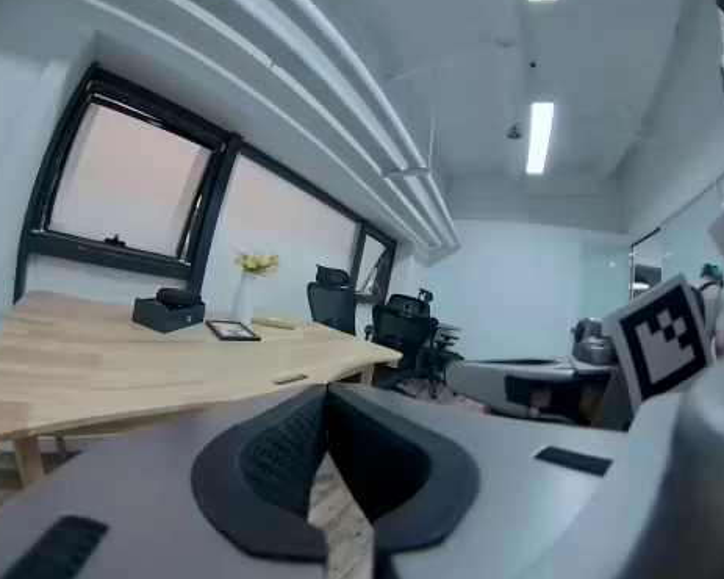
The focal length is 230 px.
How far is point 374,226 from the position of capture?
281.3cm

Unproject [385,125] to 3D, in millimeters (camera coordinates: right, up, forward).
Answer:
(169, 985, 1253)

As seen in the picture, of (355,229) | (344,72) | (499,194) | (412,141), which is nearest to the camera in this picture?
(344,72)

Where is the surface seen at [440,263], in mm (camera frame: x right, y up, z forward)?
(1345, 431, 3997)

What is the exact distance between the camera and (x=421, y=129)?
2.660 metres

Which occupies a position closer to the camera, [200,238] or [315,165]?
[200,238]

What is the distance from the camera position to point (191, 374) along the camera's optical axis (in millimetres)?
415

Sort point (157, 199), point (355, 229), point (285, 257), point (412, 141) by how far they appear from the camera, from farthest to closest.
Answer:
1. point (355, 229)
2. point (285, 257)
3. point (412, 141)
4. point (157, 199)

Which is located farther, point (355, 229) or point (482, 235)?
point (482, 235)

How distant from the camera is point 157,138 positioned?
2.759ft

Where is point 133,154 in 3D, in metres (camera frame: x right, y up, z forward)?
(-1.177, 0.709, 0.772)

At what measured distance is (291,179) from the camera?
164.0 centimetres

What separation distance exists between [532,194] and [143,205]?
4.895 meters

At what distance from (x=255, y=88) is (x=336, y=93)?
456 mm

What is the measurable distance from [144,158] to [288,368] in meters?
1.335

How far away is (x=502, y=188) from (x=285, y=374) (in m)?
4.493

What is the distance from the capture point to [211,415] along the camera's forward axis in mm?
70

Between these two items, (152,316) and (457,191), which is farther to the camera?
(457,191)

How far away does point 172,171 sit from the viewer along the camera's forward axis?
3.228 feet

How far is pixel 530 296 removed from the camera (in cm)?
327.3

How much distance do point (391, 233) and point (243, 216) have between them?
80.51 inches

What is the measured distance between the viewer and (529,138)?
78.77 inches

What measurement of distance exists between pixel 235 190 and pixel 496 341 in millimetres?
3828
